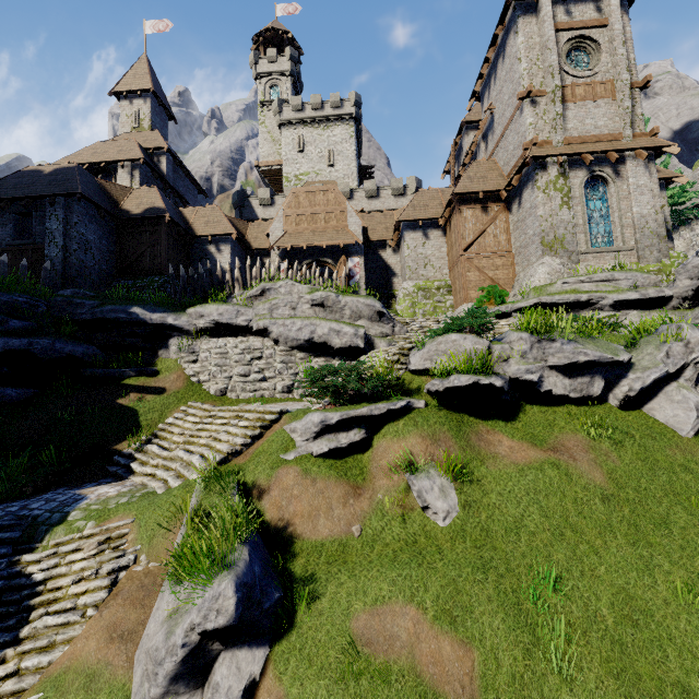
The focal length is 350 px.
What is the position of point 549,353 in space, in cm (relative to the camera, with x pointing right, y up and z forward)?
(526, -10, 917)

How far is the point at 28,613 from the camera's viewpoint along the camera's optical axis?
6.24m

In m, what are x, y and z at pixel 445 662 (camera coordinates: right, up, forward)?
(1.41, -4.62, 5.16)

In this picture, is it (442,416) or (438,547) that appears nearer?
(438,547)

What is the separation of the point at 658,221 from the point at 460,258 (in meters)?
9.35

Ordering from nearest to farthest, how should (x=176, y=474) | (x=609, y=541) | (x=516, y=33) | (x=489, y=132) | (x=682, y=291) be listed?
1. (x=609, y=541)
2. (x=176, y=474)
3. (x=682, y=291)
4. (x=516, y=33)
5. (x=489, y=132)

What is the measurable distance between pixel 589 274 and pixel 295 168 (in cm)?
4079

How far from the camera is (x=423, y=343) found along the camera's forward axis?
9656mm

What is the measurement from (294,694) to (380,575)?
6.55 ft

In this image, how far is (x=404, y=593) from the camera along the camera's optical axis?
229 inches

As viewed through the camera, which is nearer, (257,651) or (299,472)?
(257,651)

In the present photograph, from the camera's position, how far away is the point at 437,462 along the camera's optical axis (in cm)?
774

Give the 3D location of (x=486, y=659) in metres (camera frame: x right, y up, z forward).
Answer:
(2.03, -4.59, 5.18)

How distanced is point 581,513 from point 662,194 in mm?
22747

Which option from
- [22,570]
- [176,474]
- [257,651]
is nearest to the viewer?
[257,651]

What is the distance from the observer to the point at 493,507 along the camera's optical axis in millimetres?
7133

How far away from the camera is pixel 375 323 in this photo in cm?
1622

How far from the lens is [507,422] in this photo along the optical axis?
9.07 m

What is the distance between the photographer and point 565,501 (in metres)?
7.10

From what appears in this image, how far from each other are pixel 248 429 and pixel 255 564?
14.0ft

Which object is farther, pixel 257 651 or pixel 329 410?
pixel 329 410

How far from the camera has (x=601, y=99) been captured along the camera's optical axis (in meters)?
17.9

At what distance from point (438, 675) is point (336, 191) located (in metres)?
25.0
